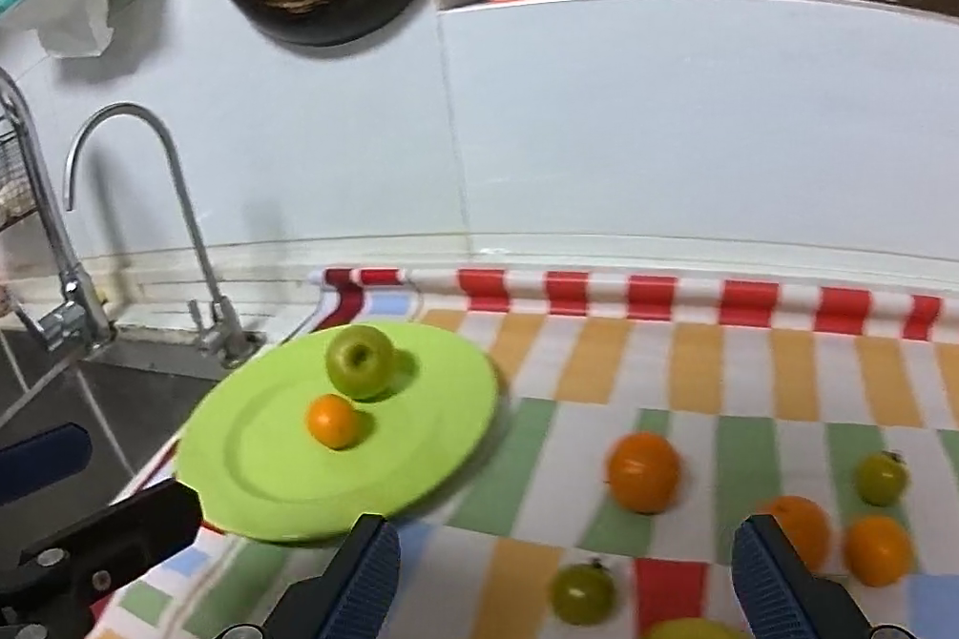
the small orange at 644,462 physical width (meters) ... 0.037
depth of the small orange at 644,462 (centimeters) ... 28.2
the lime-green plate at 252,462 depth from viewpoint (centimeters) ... 33.8
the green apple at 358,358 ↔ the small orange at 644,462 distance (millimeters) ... 205
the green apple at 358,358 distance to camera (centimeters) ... 37.4
